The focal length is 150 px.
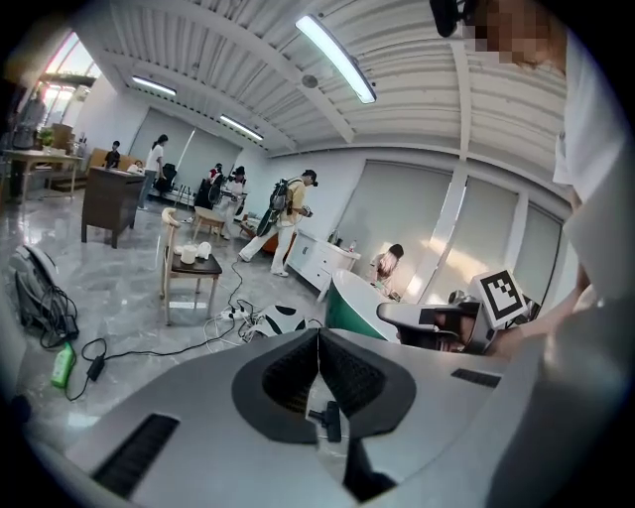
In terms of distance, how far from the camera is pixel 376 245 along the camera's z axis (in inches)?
91.59

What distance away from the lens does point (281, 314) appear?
3.513 ft

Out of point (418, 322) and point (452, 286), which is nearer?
point (418, 322)

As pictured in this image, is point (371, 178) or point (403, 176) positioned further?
point (371, 178)

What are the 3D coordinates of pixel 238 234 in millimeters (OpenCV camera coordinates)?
(-2037, -536, 3636)

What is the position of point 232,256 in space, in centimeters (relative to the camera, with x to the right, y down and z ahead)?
(-134.6, 2.2, 222.0)

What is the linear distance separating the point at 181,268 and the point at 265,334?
0.64 metres

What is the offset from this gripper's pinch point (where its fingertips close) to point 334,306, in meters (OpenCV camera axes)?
(0.101, 0.253, 0.759)

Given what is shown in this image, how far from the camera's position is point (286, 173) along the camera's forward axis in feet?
13.38

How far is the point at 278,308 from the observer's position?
110.6 cm

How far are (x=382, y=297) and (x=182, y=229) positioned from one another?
3.31m

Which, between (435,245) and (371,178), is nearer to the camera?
(435,245)

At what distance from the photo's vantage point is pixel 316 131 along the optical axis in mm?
2816

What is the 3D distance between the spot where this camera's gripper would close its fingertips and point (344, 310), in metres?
0.74

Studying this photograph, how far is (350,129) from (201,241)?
3.31 metres

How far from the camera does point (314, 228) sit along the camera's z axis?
10.163 feet

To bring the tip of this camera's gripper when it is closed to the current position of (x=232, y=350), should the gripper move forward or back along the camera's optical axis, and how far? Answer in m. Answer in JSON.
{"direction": "back", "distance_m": 0.039}

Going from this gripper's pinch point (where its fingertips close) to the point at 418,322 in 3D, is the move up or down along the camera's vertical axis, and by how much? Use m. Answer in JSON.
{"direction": "down", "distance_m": 0.028}

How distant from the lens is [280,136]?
329.4 centimetres

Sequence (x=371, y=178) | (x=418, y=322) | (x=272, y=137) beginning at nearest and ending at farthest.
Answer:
(x=418, y=322) → (x=371, y=178) → (x=272, y=137)

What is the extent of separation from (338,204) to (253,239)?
169.5 centimetres

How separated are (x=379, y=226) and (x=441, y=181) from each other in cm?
124.1

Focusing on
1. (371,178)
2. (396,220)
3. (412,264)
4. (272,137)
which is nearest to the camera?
(412,264)

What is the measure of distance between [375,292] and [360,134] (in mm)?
2875

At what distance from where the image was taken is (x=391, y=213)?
87.83 inches

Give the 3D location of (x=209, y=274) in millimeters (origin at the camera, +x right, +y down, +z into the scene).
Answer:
(-679, 122, 832)

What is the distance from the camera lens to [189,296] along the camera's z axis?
3.351 ft
